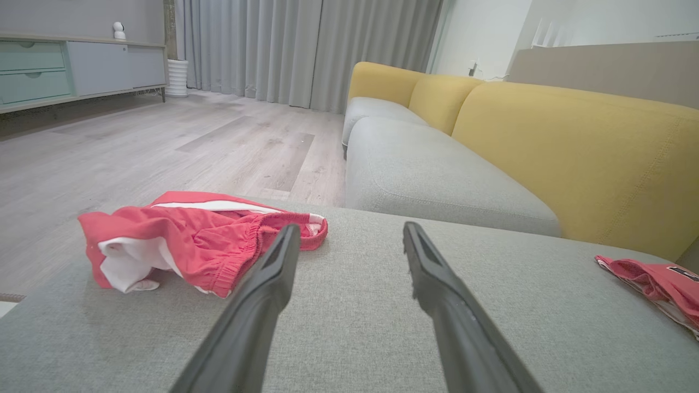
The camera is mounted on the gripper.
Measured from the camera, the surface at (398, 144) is 40.3 in away.
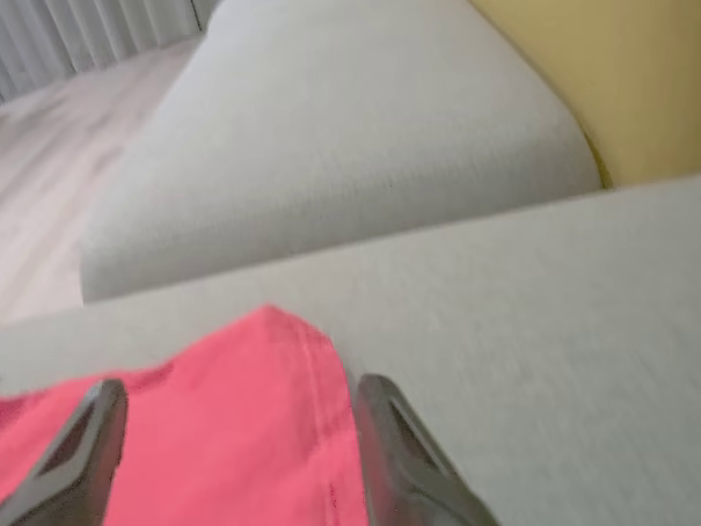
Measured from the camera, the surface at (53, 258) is 56.6 in away.
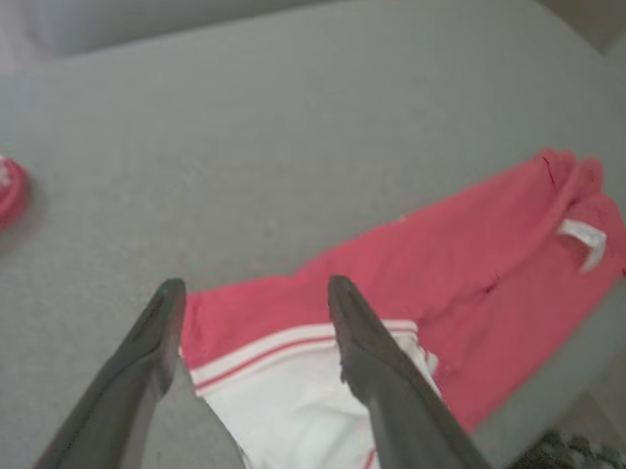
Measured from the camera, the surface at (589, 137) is 19.0 in away.
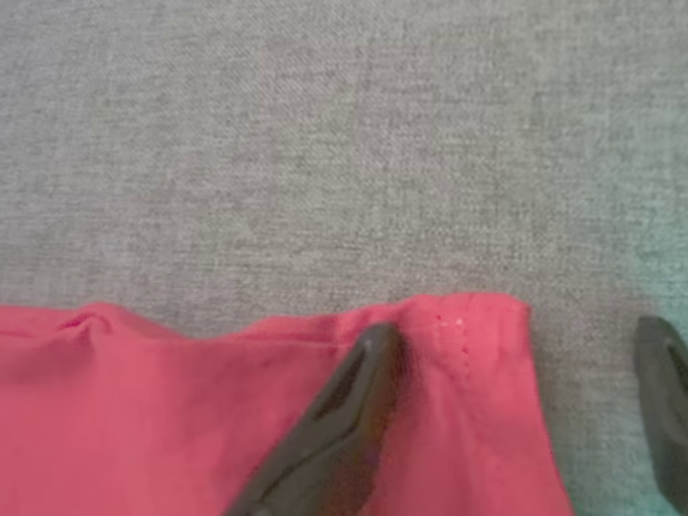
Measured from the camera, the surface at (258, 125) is 5.2 in away.
